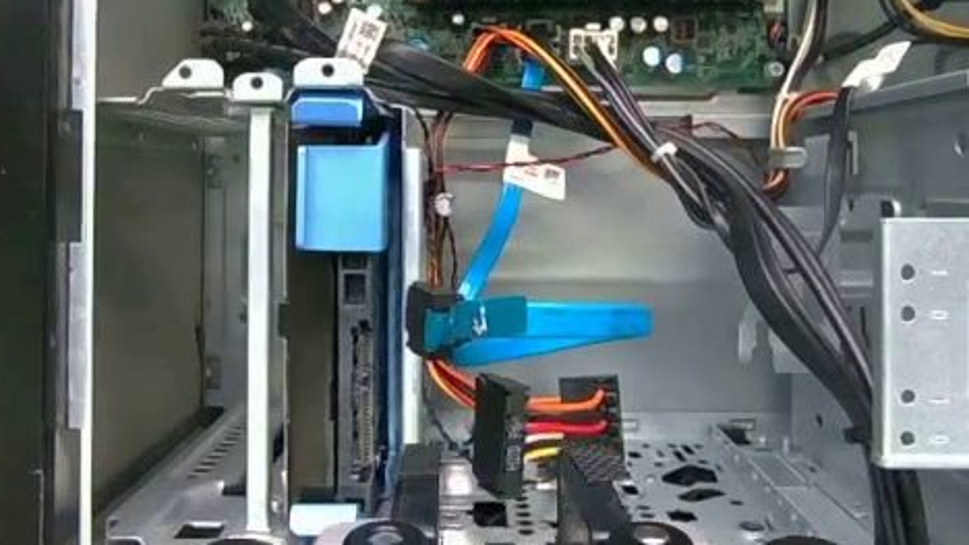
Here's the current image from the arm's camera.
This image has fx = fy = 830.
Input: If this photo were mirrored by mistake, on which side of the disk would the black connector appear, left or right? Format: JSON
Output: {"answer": "left"}
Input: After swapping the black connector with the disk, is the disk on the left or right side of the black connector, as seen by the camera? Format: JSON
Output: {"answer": "right"}
